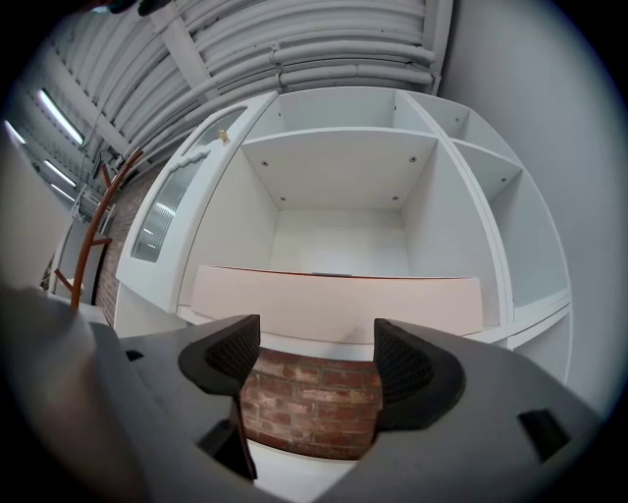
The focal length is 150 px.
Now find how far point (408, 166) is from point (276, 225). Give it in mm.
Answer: 381
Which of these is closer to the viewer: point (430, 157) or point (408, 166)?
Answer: point (430, 157)
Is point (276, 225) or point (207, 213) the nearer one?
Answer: point (207, 213)
